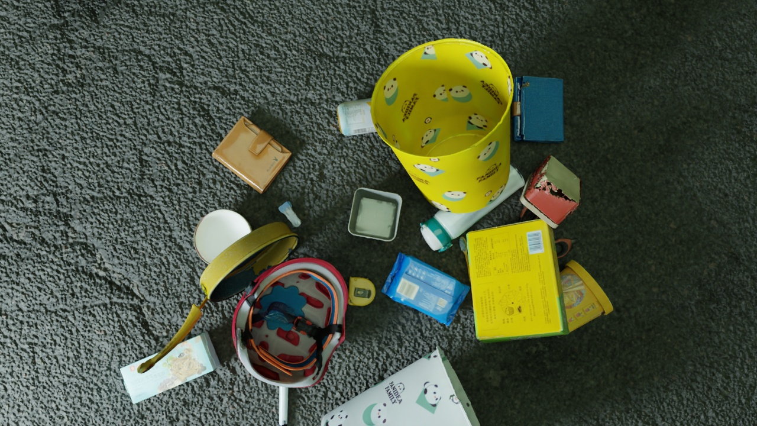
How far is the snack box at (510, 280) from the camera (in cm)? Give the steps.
Opposite edges: (505, 225), (522, 338)
Physical span across the view ≈ 21.4 cm
Apparent span = √((522 - 505)² + (338 - 225)²) = 114 px
Focal length ≈ 540 px
Depth = focal length × physical span / apparent span = 540 × 21.4 / 114 = 101.4 cm
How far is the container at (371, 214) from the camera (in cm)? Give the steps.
Opposite edges: (351, 210), (399, 218)
Physical span across the view ≈ 9.5 cm
Apparent span = √((399 - 351)² + (218 - 210)²) = 49 px
Depth = focal length × physical span / apparent span = 540 × 9.5 / 49 = 104.7 cm
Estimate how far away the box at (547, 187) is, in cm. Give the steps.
Opposite edges: (564, 165), (521, 217)
Physical span across the view ≈ 12.6 cm
Apparent span = √((564 - 521)² + (217 - 165)²) = 67 px
Depth = focal length × physical span / apparent span = 540 × 12.6 / 67 = 101.6 cm
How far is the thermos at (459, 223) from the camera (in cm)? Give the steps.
Opposite edges: (426, 241), (521, 175)
Physical span across the view ≈ 23.0 cm
Apparent span = √((521 - 426)² + (241 - 175)²) = 116 px
Depth = focal length × physical span / apparent span = 540 × 23.0 / 116 = 107.1 cm
